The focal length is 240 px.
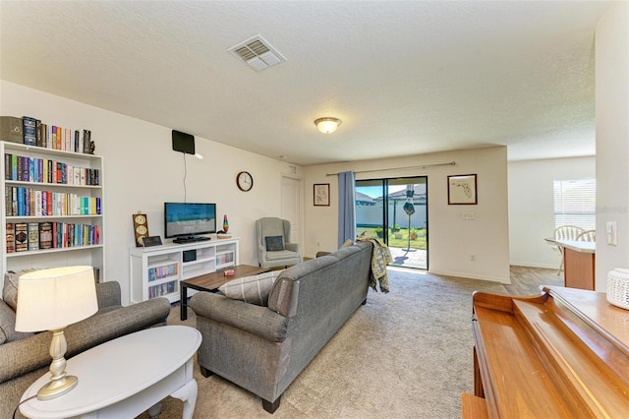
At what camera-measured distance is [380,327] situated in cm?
254

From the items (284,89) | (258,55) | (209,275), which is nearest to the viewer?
(258,55)

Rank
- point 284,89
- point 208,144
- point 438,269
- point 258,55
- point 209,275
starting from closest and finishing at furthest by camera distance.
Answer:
point 258,55
point 284,89
point 209,275
point 208,144
point 438,269

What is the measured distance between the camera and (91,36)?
1.51 metres

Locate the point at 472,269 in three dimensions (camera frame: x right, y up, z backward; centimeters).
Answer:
(278, -105, -426)

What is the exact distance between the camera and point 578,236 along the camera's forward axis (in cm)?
414

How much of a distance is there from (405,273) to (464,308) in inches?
62.9

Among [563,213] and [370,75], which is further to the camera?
[563,213]

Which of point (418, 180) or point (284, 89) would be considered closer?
point (284, 89)

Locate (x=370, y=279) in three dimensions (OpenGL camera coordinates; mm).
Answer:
(696, -881, -3025)

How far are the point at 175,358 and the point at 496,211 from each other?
4.76 meters

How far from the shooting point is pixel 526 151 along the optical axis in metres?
4.34

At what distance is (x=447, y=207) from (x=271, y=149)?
134 inches

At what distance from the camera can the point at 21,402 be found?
0.89 metres

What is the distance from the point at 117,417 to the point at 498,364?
145 centimetres

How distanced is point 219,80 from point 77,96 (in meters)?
1.56

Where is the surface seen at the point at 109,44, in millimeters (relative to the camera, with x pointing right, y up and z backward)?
(-1340, 1077, -1579)

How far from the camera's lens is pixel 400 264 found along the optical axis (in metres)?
5.00

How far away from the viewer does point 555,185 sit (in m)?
4.89

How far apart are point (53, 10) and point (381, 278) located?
11.2 feet

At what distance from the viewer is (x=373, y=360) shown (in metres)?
1.99

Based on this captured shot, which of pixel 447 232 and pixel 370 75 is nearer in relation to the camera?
pixel 370 75

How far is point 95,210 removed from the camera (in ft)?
7.91
